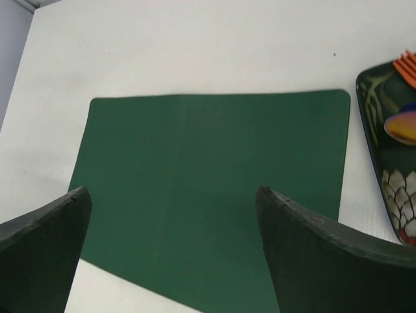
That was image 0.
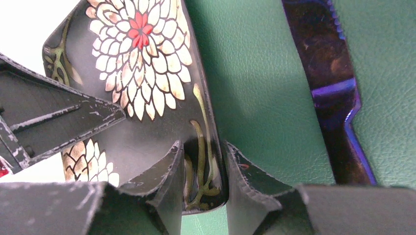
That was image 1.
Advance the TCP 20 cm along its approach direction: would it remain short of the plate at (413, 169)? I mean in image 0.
No

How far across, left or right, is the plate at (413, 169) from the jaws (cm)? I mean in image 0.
Right by 23.7 cm

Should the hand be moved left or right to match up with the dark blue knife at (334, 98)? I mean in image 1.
Right

